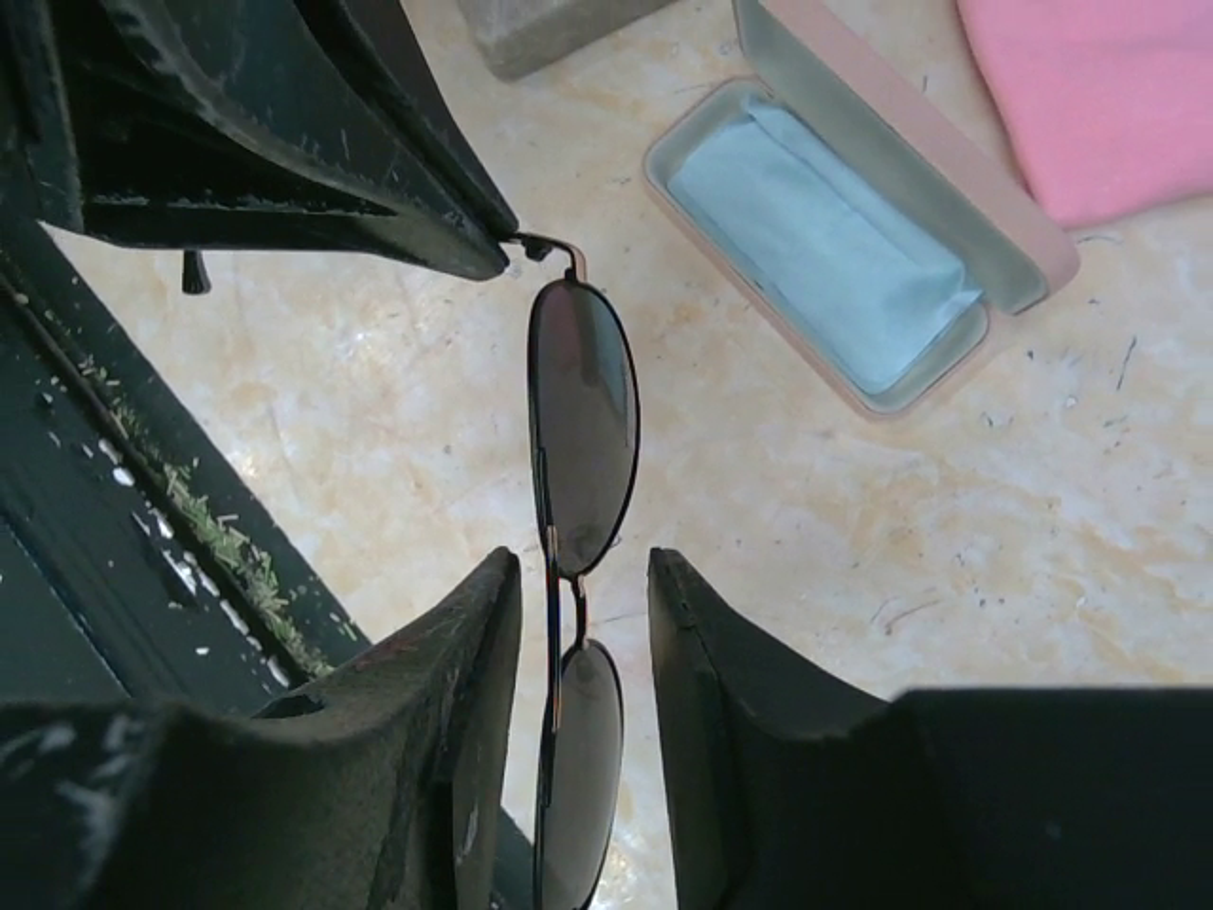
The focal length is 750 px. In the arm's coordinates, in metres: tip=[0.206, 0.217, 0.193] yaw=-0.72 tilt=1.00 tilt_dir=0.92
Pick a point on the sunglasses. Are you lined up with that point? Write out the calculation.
Sunglasses: at (584, 418)
Going straight down, the gripper lands at: (587, 561)
Offset right in the picture ≈ -0.001 m
Offset up in the picture ≈ 0.028 m
Picture right, in the arm's axes = (cos(yaw), sin(yaw)) = (cos(-0.72), sin(-0.72)) = (0.752, -0.659)
Picture up, in the arm's axes = (-sin(yaw), cos(yaw)) = (0.659, 0.752)
Move = offset right × picture right + offset up × picture up = -0.001 × (0.752, -0.659) + 0.028 × (0.659, 0.752) = (0.018, 0.022) m
Target = tip + move = (0.206, 0.217) + (0.018, 0.022) = (0.224, 0.239) m
Distance to move = √(0.018² + 0.022²) = 0.028 m
Lined up (within 0.02 m)? 0.028 ≥ 0.02, so no
